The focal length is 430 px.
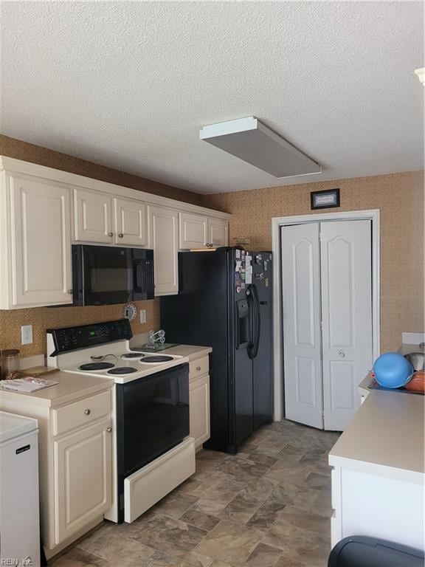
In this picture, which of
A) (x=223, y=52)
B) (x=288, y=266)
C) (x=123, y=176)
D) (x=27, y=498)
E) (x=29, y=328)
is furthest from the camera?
(x=288, y=266)

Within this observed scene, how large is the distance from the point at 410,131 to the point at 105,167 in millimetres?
2180

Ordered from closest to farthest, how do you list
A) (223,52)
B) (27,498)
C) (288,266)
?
(223,52) → (27,498) → (288,266)

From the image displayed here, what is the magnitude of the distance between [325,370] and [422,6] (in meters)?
3.22

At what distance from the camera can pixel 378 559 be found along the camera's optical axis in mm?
1336

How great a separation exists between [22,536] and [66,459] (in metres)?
0.37

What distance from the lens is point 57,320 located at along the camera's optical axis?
114 inches

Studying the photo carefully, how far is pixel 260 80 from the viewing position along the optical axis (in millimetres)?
1898

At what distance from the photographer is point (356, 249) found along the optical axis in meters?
3.91

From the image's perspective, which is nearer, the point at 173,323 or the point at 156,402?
the point at 156,402

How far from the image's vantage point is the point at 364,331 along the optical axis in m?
3.90

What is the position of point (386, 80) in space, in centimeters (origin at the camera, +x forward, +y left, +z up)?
(190, -77, 90)

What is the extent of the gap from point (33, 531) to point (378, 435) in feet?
5.49

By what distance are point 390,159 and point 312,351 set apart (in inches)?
73.3

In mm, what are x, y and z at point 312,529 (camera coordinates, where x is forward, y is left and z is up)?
(2510, -586, -1441)

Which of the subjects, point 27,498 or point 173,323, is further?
point 173,323

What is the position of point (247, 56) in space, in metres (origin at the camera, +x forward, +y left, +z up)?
(1.68, -0.14, 0.89)

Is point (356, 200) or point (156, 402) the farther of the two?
point (356, 200)

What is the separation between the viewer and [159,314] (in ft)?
12.9

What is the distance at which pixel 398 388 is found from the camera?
231 centimetres

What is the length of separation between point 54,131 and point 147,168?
1.02 m

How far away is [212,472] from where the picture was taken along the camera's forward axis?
10.7 ft

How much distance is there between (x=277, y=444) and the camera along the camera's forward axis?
12.3 feet
